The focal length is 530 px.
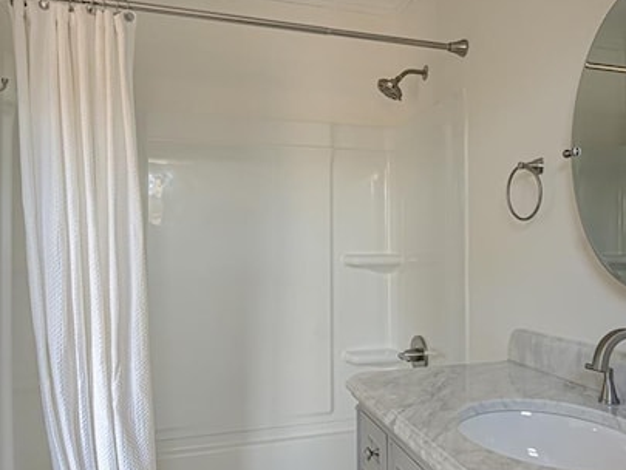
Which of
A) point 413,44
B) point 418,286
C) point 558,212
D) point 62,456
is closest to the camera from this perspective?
point 558,212

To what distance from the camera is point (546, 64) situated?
1475 millimetres

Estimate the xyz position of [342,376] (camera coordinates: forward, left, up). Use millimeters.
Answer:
(2694, -158, -726)

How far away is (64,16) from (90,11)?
8 centimetres

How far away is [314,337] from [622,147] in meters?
1.83

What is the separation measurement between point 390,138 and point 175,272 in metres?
1.26

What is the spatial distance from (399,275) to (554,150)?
138 cm

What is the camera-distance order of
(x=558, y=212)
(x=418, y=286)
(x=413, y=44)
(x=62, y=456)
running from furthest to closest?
(x=418, y=286) > (x=413, y=44) > (x=62, y=456) > (x=558, y=212)

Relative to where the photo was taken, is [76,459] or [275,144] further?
[275,144]

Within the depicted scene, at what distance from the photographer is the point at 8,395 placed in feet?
5.78

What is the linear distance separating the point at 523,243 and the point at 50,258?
1433mm

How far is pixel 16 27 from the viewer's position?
69.1 inches

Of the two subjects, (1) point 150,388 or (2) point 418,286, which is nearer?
(1) point 150,388

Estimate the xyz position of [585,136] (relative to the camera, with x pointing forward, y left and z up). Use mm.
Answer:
(1283, -701, 254)

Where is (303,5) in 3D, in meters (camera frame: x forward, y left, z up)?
(2.72, 0.04, 1.16)

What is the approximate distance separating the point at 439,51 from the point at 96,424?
189 centimetres

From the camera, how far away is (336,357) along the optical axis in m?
2.69

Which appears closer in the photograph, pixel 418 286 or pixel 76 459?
pixel 76 459

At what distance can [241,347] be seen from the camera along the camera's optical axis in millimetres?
2617

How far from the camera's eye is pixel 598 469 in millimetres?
947

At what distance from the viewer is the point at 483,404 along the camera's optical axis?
111 centimetres

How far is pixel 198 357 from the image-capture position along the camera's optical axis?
8.45 feet

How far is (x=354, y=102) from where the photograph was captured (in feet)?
9.10
